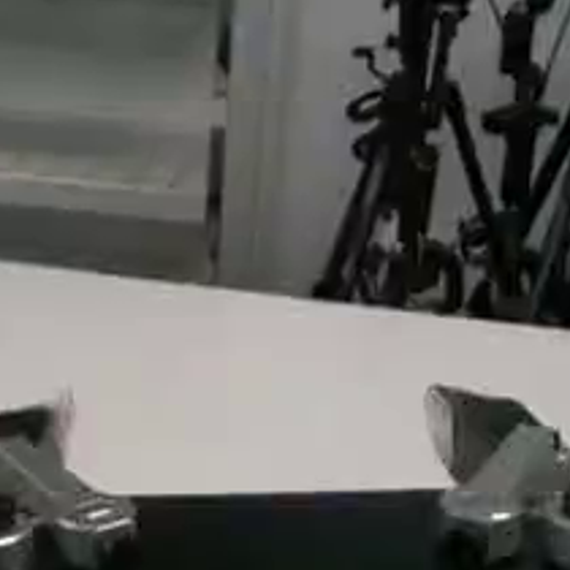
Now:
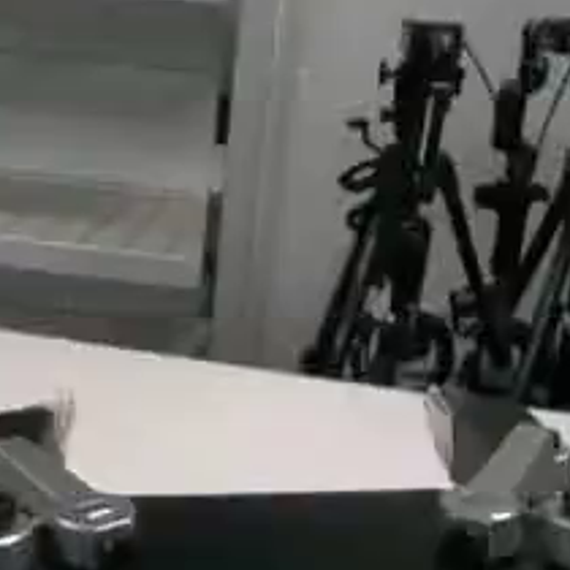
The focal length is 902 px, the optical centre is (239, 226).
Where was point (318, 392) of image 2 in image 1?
[325, 319]
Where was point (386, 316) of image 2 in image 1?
[394, 247]
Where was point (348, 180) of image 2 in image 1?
[355, 110]
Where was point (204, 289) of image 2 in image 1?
[210, 224]
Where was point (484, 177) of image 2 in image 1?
[492, 103]
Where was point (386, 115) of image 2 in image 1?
[392, 41]
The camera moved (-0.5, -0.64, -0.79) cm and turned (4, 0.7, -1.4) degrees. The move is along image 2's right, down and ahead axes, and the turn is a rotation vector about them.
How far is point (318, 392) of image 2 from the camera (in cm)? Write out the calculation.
Same point in image 1: (325, 319)
Lens distortion: small
Corrected for the turn = (325, 319) rotated by (-4, -0.7, 1.4) degrees = (312, 385)
Disparity in y = 385 - 392 = -7 px, too small to triangulate
Depth: about 64.8 cm
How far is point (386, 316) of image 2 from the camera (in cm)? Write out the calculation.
Same point in image 1: (394, 247)
Lens distortion: small
Corrected for the turn = (394, 247) rotated by (-4, -0.7, 1.4) degrees = (382, 314)
Disparity in x = 382 - 386 = -4 px, too small to triangulate
Depth: about 118.5 cm
